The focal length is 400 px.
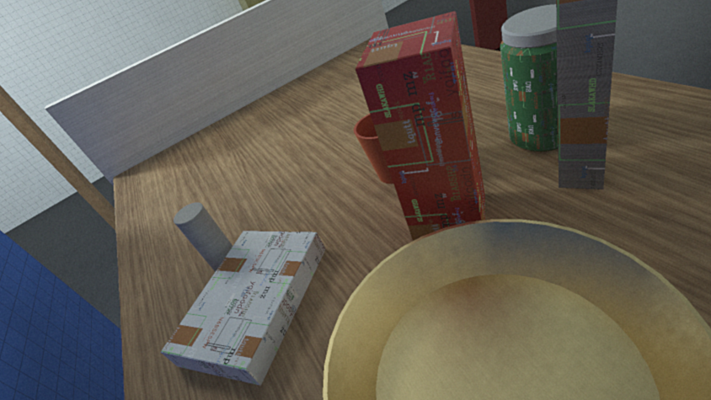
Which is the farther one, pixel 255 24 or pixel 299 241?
pixel 255 24

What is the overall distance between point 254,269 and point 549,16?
39.0cm

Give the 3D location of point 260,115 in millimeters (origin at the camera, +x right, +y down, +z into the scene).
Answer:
(-191, -170, 812)

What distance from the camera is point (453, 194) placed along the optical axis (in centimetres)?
35.9

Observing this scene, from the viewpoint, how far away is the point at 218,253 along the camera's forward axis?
0.454 metres

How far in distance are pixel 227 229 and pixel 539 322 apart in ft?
1.302

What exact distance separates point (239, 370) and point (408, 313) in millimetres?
151

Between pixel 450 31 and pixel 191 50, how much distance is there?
653 millimetres

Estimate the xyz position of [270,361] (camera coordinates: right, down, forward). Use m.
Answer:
(-0.076, 0.145, 0.362)

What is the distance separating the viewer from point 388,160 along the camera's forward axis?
34.9 centimetres

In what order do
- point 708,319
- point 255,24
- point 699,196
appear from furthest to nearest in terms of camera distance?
point 255,24, point 699,196, point 708,319

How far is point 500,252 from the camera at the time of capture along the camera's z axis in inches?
13.71

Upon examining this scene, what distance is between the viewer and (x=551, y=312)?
12.28 inches

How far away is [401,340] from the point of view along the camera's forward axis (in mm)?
335

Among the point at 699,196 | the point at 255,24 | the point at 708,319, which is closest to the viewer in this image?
the point at 708,319

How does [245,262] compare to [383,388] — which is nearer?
[383,388]

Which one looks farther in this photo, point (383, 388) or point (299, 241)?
point (299, 241)

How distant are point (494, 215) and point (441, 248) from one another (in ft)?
0.295

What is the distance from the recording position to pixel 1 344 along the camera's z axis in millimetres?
610

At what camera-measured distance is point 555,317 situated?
1.012 feet

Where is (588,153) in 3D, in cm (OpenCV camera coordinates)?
(21.5, -4.3, 37.2)

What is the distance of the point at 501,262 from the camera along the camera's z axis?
350 mm

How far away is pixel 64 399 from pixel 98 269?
1.374 metres
